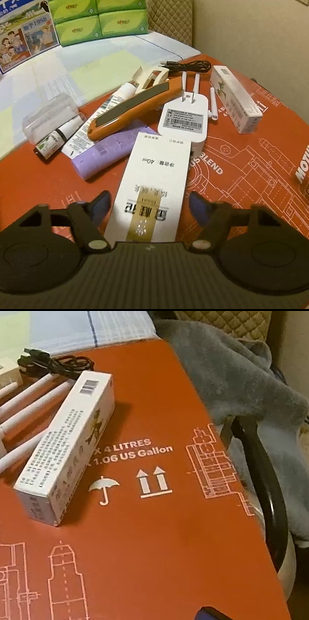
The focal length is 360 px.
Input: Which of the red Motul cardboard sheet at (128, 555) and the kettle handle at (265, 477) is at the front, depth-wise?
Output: red Motul cardboard sheet
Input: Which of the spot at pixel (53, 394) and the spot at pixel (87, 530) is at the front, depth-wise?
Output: spot at pixel (87, 530)
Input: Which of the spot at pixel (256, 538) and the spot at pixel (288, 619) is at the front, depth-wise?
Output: spot at pixel (288, 619)
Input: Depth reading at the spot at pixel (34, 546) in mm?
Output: 238
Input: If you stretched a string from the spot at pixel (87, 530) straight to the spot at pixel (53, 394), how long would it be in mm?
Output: 136
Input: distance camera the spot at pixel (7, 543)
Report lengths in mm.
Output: 240
